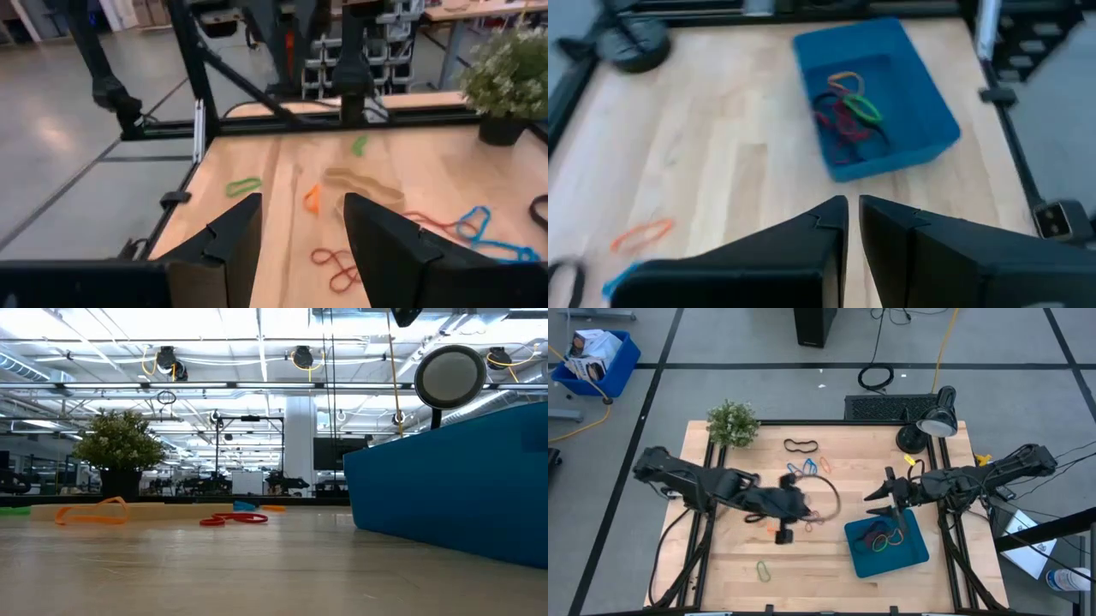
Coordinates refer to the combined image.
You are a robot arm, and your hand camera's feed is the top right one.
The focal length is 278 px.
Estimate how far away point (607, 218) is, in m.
0.389
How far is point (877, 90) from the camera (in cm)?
47.9
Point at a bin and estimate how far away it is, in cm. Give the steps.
Pixel: (911, 82)
Endpoints: (812, 111), (932, 80)
Size in the image = sqrt((932 - 812)^2 + (111 - 80)^2) = 124 px
Physical size ≈ 19.1 cm
Distance from the camera = focal length * physical size / size in the image = 278 * 19.1 / 124 = 42.8 cm
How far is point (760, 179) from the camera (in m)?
0.410
